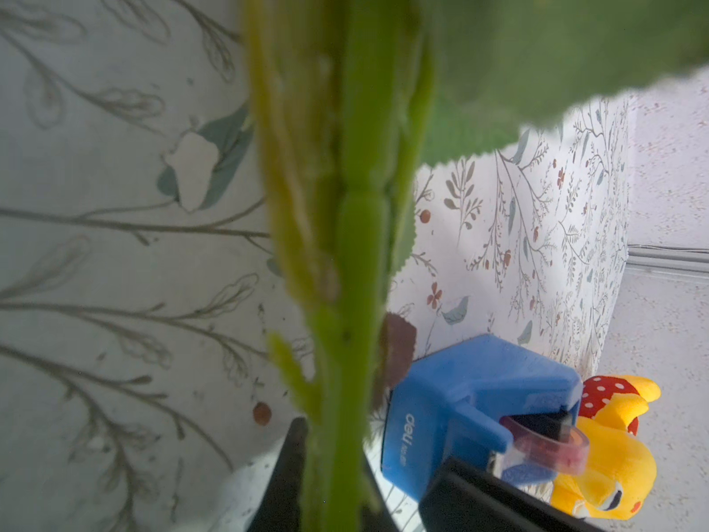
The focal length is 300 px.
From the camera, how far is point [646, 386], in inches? 16.8 inches.
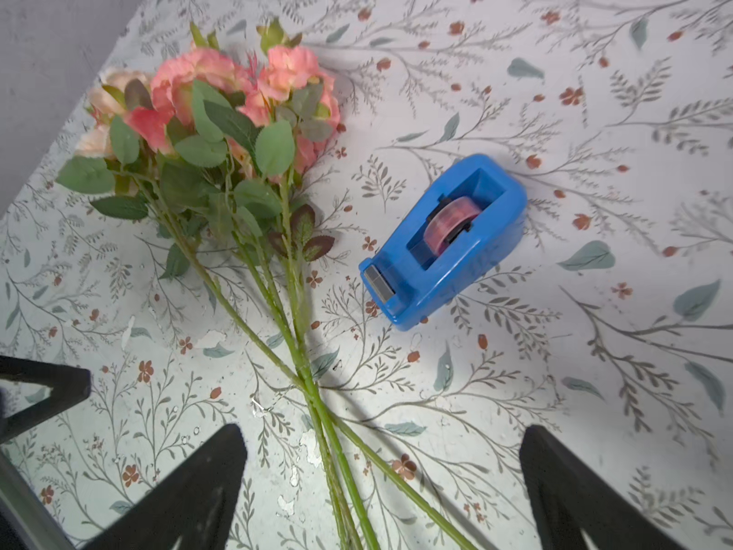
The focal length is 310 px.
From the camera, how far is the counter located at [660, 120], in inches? 8.3 inches.
